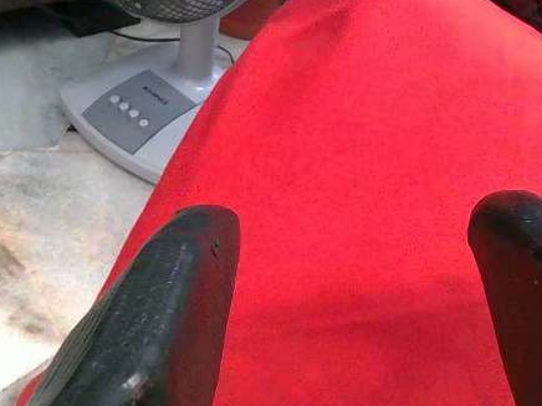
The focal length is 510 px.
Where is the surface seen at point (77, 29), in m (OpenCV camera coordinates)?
(-0.302, -0.274, 0.812)

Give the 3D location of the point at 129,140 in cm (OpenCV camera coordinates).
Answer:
(-17.8, -7.9, 65.5)

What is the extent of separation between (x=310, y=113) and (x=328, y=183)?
1.44 inches

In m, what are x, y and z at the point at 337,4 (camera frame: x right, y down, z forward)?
(0.033, -0.101, 0.249)

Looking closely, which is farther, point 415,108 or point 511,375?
point 415,108

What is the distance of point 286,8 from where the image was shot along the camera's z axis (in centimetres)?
28.8

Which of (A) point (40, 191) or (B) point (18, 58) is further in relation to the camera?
(B) point (18, 58)

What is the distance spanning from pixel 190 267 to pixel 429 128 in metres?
0.163

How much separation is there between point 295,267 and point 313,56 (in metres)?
0.104

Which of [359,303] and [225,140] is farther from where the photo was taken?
[225,140]

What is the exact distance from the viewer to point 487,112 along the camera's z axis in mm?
202

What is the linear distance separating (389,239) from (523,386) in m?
0.128

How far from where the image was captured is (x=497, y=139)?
0.198 metres

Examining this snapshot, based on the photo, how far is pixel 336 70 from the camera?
0.764 feet

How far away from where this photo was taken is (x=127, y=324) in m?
0.063

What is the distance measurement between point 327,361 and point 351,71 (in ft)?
0.427

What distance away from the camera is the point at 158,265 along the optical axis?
0.237ft

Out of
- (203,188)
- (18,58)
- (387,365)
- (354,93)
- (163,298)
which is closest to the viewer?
(163,298)

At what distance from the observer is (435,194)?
0.202m

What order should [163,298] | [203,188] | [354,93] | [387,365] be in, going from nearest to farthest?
1. [163,298]
2. [387,365]
3. [354,93]
4. [203,188]

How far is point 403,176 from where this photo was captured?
20.9 centimetres

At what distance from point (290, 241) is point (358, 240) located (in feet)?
0.106

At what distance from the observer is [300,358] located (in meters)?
0.217
